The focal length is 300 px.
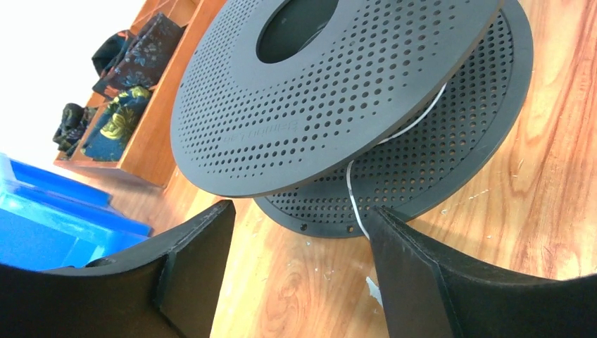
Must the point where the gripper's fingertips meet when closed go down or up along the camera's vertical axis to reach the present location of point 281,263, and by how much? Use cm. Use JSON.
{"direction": "down", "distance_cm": 3.6}

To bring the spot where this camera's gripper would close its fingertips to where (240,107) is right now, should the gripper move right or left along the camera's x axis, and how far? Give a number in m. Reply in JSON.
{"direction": "left", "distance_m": 0.031}

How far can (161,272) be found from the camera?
0.076 m

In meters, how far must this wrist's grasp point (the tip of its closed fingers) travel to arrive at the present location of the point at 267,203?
0.062

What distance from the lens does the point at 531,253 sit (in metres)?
0.115

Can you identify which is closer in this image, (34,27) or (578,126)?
(578,126)

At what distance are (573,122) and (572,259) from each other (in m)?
0.057

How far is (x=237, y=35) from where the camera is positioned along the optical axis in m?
0.188

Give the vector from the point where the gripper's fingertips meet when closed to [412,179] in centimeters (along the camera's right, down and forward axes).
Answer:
(5.5, -1.5, 0.2)

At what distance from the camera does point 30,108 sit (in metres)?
0.484

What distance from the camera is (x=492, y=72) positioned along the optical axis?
14.8 cm

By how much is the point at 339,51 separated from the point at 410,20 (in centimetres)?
2.9

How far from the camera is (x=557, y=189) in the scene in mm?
118

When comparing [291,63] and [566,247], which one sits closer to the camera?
[566,247]

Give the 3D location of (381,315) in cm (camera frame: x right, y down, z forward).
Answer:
(3.5, 6.5, 13.8)

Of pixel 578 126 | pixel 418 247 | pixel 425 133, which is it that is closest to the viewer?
pixel 418 247

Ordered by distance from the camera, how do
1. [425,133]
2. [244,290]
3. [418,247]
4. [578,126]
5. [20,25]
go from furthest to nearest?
1. [20,25]
2. [244,290]
3. [425,133]
4. [578,126]
5. [418,247]

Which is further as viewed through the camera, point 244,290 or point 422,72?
point 244,290

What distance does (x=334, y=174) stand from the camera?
0.592 feet

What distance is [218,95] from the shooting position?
0.168m

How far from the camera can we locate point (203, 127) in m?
0.165

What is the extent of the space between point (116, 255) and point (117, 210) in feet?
1.056

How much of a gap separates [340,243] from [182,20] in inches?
15.16

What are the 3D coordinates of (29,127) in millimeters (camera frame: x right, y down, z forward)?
(-446, -72, 488)

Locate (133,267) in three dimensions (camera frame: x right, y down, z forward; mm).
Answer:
(-38, 21, 68)

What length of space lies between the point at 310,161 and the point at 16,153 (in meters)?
0.592

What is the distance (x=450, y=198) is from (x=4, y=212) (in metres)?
0.426
